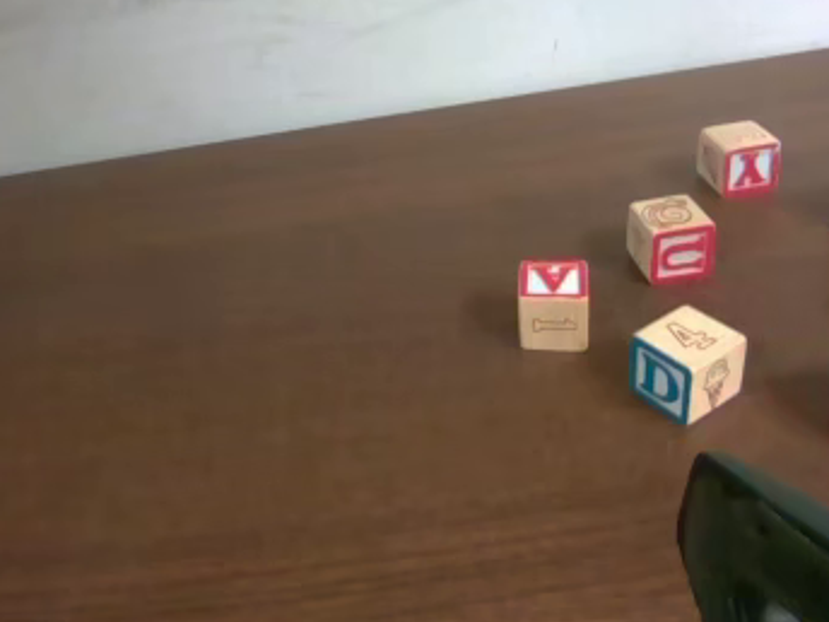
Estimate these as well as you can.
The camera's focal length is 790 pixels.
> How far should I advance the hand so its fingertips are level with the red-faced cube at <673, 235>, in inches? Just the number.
10.4
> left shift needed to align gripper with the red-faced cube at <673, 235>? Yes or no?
No.
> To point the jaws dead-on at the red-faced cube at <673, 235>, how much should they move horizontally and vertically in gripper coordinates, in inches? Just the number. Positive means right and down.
(7.0, 3.8)
